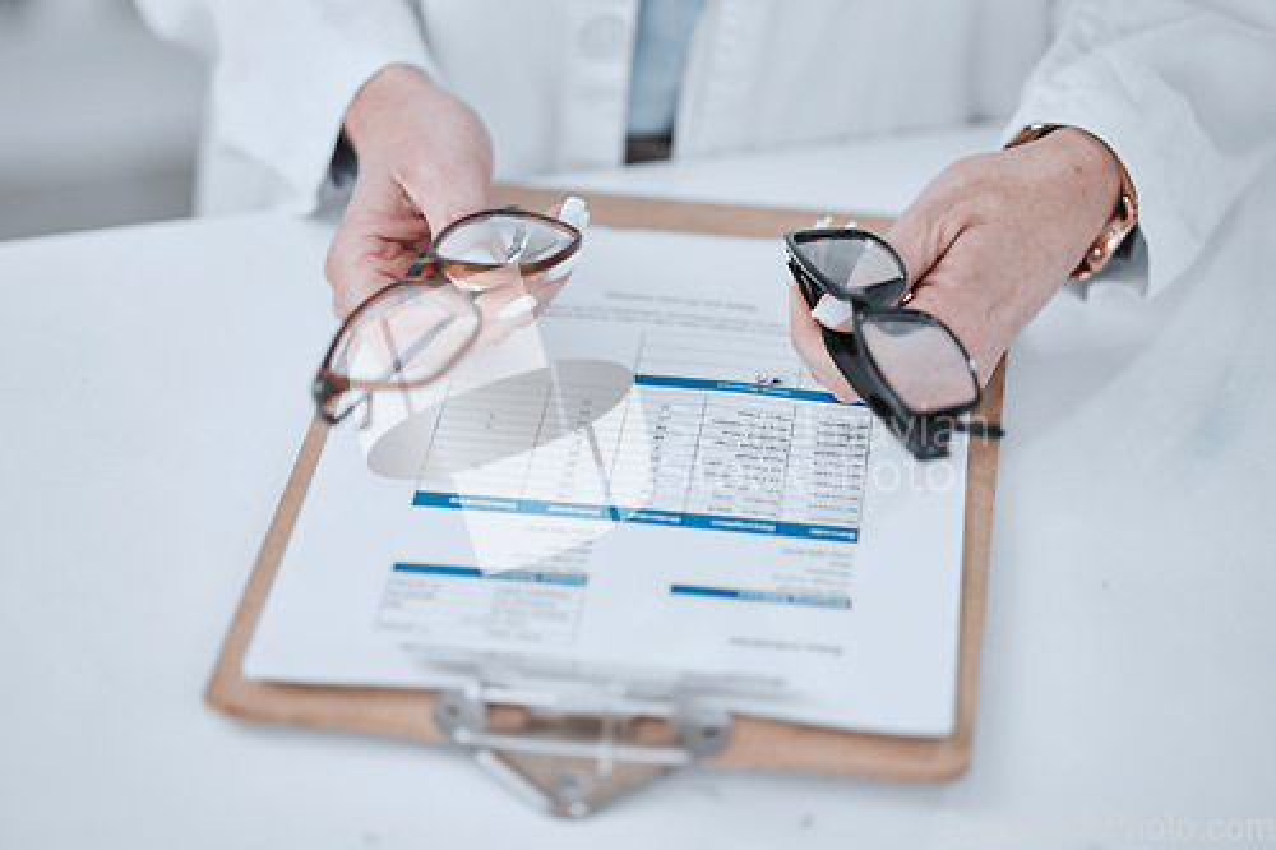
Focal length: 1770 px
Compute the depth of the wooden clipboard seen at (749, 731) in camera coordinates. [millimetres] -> 542 millimetres
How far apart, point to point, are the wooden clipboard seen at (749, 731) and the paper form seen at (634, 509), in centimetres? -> 8.9 centimetres
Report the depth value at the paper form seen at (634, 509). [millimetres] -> 591 millimetres
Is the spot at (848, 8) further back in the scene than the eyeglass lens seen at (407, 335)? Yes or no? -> yes
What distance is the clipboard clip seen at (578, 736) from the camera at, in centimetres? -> 53.9 centimetres
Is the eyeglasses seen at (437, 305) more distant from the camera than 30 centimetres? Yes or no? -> yes
